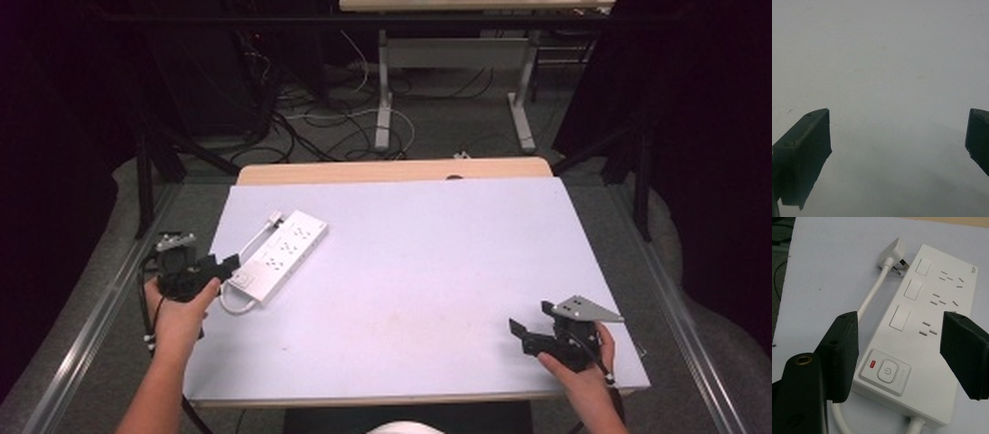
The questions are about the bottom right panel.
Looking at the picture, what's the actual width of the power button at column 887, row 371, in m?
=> Just about 0.013 meters.
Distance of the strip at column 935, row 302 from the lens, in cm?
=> Its depth is about 21.5 centimeters.
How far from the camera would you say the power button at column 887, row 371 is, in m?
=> 0.160 meters from the camera.
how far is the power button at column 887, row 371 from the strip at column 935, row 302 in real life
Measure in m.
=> They're about 0.098 meters apart.
